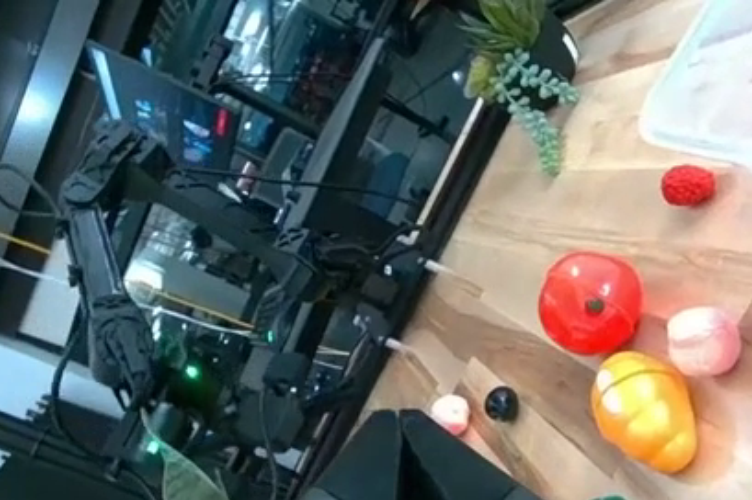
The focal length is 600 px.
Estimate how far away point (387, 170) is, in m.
3.391
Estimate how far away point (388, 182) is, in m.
3.315
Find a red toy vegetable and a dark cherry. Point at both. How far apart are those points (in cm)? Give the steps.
Red toy vegetable: at (589, 296), depth: about 33.6 cm
Dark cherry: at (504, 397), depth: about 42.6 cm
Gap across the image: about 7.1 cm
Depth gap = 42.6 - 33.6 = 9.0 cm
Straight-line distance = sqrt(gap across the image^2 + depth gap^2) = sqrt(7.1^2 + 9.0^2) = 11.5 cm
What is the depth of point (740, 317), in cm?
28.3
